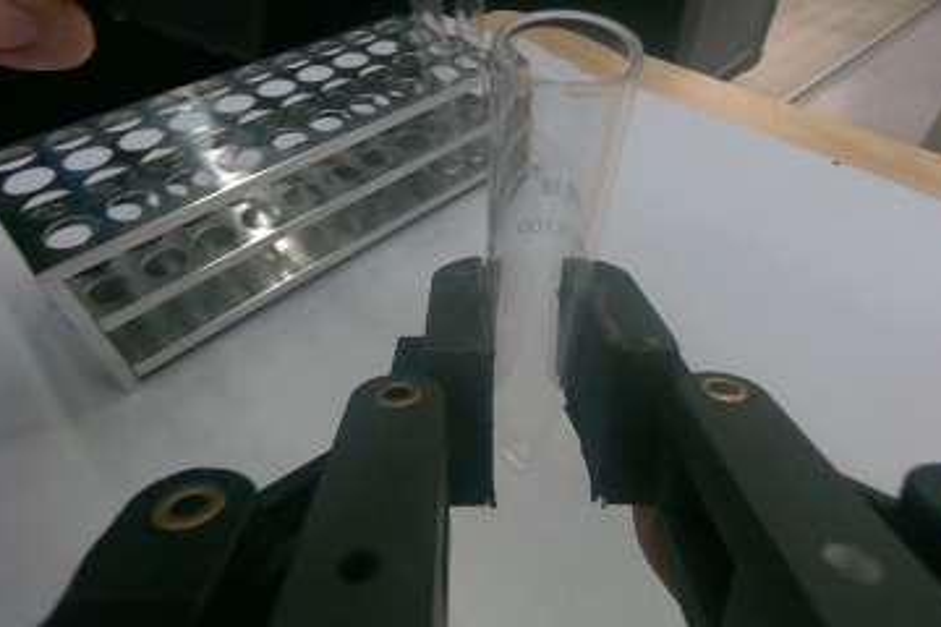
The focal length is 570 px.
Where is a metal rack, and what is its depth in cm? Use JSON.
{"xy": [184, 202], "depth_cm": 22.6}
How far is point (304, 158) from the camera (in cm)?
25.1
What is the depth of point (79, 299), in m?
0.217
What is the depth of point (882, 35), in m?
2.256
